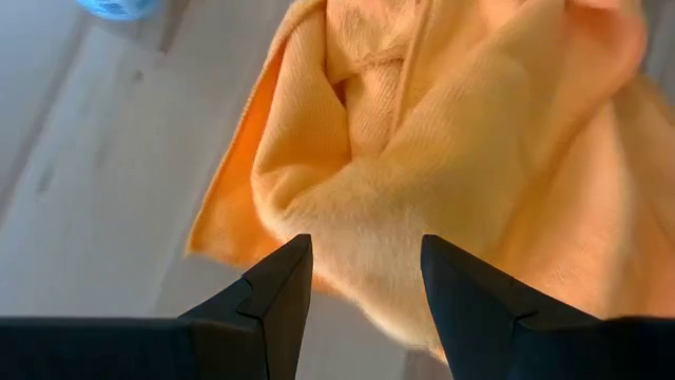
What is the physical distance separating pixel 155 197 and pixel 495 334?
17.7cm

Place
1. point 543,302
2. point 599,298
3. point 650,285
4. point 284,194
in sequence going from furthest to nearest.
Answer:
1. point 650,285
2. point 599,298
3. point 284,194
4. point 543,302

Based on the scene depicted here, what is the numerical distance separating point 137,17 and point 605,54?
247 mm

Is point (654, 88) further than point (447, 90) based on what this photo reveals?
Yes

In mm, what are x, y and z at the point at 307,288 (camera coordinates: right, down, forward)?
(-9, 26, 92)

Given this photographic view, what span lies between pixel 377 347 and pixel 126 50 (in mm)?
214

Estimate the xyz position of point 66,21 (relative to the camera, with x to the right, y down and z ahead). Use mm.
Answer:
(-149, -94, 185)

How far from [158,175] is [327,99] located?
3.94 inches

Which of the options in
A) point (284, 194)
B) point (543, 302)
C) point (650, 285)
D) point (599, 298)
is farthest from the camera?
point (650, 285)

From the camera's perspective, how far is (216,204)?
0.555 feet

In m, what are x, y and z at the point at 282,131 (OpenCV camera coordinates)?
(-0.027, -0.029, 0.158)

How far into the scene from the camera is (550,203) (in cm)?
17.6

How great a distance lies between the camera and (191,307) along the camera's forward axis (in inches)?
7.12

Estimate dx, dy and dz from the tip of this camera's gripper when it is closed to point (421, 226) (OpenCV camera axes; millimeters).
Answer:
(20, -7, 19)

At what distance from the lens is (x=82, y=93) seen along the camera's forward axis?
0.18m

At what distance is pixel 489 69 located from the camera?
0.15 m

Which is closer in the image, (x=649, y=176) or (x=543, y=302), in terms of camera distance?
(x=543, y=302)

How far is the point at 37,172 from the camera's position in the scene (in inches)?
7.05

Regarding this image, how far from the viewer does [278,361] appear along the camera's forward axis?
0.07m

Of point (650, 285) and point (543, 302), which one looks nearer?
point (543, 302)

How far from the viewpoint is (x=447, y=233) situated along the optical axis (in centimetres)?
13.4

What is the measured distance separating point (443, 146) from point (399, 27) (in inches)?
2.91

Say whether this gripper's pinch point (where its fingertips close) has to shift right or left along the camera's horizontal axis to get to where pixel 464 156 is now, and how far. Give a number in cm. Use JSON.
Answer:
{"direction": "right", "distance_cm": 4.0}

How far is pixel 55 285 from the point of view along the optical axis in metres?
0.18

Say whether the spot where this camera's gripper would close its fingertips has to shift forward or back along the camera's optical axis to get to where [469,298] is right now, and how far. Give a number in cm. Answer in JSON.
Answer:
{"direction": "back", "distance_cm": 3.6}

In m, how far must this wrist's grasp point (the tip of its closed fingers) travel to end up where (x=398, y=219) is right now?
0.02

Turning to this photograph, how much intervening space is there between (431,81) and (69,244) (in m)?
0.20
